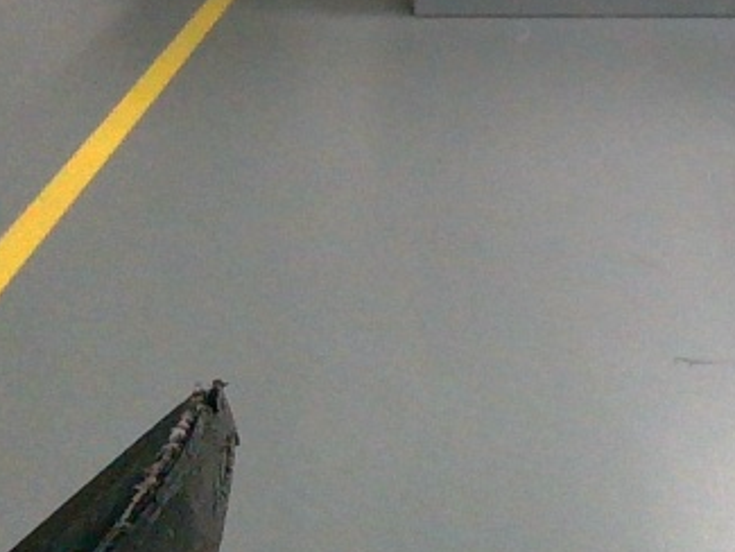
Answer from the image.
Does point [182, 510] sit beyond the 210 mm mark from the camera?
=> No
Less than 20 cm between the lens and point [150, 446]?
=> Yes
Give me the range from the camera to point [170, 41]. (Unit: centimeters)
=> 179.1 cm
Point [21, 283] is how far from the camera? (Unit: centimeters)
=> 116.1 cm
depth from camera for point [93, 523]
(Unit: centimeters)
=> 8.3 cm
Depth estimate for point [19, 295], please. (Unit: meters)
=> 1.145 m
